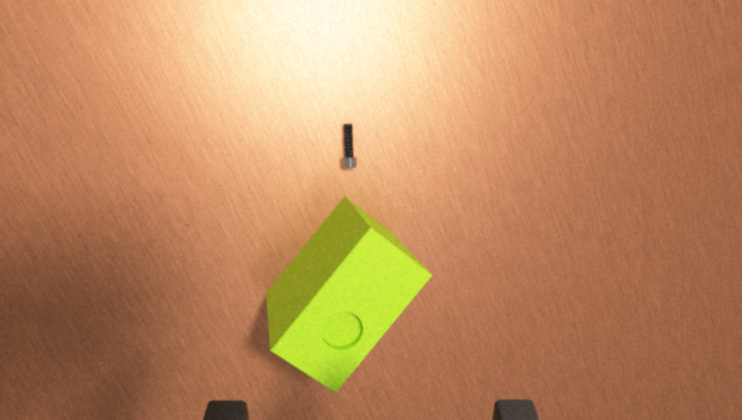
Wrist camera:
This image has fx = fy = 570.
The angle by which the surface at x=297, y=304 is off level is 90°.
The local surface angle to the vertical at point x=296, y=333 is 90°.
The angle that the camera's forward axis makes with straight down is 17°.
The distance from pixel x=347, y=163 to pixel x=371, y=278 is 3in.
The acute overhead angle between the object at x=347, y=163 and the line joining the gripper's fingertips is 89°.
